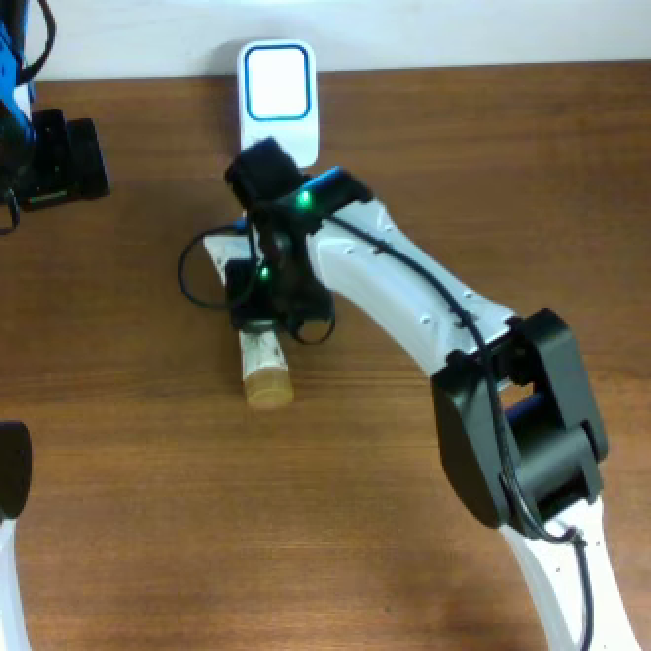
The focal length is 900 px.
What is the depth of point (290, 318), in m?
0.857
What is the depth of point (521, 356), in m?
0.584
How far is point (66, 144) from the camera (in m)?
0.683
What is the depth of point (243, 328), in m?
0.853
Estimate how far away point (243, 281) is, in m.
0.856
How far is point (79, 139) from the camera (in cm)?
71.3
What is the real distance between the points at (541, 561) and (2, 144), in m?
0.452
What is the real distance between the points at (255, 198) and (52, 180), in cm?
18.3
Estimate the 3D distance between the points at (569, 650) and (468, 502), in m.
0.145
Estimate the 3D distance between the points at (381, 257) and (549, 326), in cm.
13.3
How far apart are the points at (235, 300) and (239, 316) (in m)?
0.016
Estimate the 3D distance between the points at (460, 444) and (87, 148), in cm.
36.8
